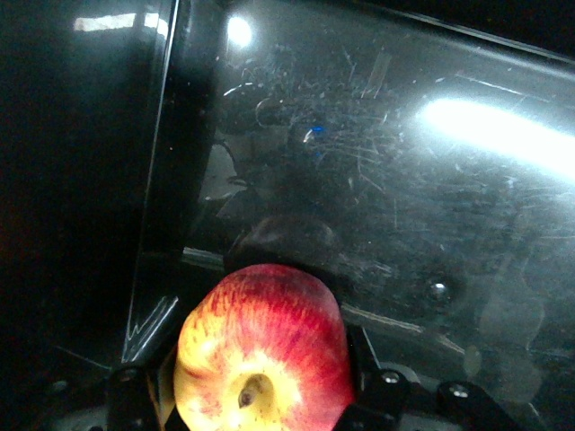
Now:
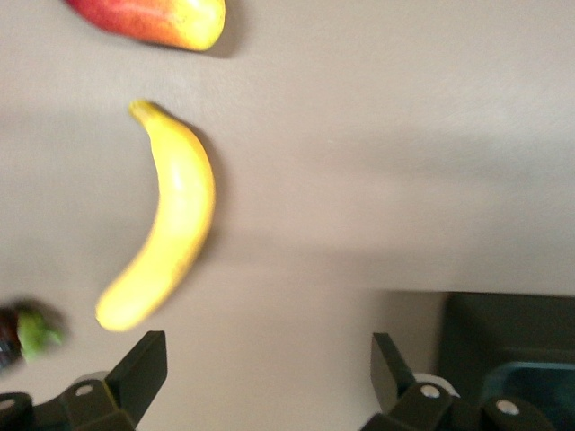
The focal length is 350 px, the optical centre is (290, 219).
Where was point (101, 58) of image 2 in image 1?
out of view
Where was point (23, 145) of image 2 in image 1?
out of view
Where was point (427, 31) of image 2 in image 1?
out of view
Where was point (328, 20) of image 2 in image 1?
out of view
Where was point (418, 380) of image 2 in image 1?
on the gripper
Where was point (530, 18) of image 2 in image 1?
out of view
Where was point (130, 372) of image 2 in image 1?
on the gripper
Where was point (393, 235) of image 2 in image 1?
out of view
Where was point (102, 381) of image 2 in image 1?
on the gripper
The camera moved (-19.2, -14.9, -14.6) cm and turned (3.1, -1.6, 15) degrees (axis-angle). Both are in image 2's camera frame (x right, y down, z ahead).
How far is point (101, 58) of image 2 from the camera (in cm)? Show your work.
Same point in image 1: out of view, so can't triangulate
Depth by eye ≈ 26.3 cm
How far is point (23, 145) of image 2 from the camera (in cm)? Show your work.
Same point in image 1: out of view, so can't triangulate
Depth by eye ≈ 28.5 cm
